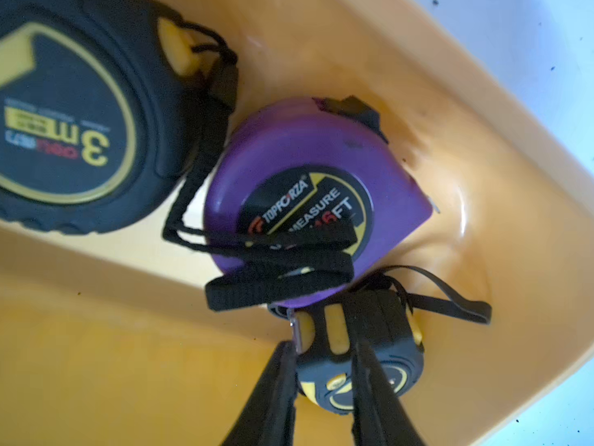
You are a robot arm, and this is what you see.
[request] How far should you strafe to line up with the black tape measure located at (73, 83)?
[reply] 5.7 centimeters left.
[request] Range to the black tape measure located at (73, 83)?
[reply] 6.2 centimeters.
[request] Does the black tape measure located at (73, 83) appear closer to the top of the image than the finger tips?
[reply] Yes.
